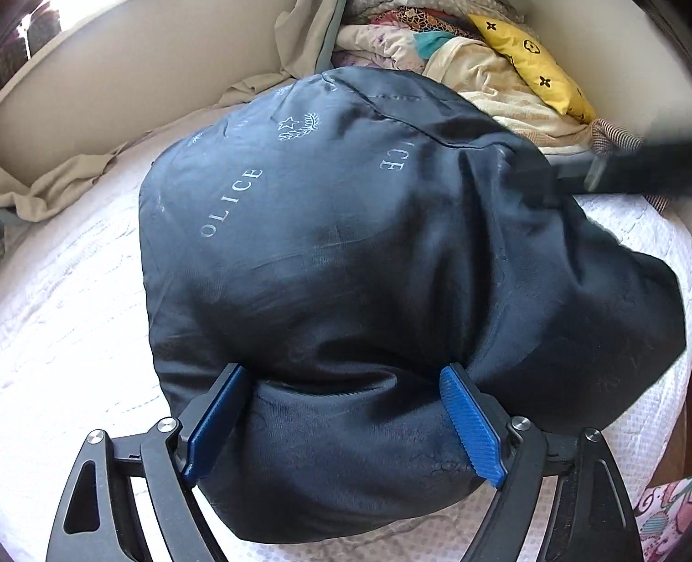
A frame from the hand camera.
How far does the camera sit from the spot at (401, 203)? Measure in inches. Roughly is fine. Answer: 4 in
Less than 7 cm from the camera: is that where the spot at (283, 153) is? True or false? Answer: false
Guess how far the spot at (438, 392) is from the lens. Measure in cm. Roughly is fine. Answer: 11 cm
